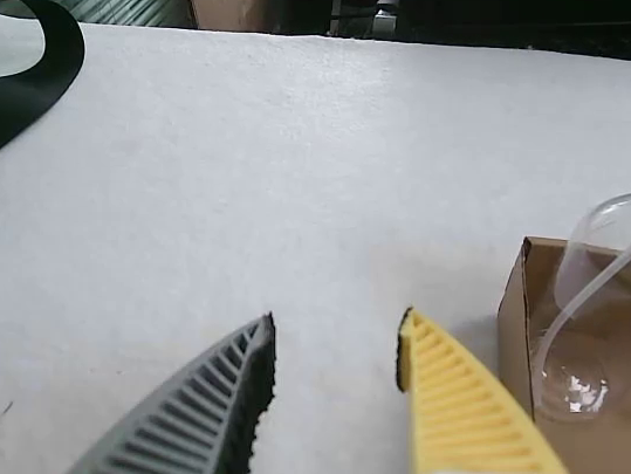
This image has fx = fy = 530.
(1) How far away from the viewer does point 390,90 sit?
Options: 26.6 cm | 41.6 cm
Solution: 41.6 cm
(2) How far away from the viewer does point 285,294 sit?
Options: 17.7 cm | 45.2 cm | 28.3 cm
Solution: 28.3 cm
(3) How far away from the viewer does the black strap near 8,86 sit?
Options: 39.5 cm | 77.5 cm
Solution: 39.5 cm
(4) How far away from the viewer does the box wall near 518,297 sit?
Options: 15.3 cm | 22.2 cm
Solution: 22.2 cm
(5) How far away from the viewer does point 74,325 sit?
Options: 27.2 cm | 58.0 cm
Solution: 27.2 cm
